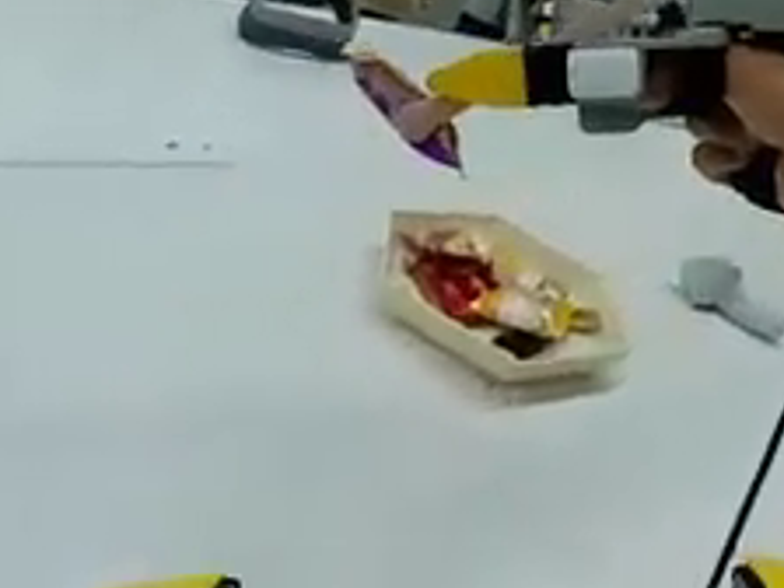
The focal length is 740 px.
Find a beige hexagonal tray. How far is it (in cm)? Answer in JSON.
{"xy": [586, 351], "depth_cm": 56.4}
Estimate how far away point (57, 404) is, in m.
0.338
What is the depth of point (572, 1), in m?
1.719
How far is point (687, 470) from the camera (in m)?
0.493
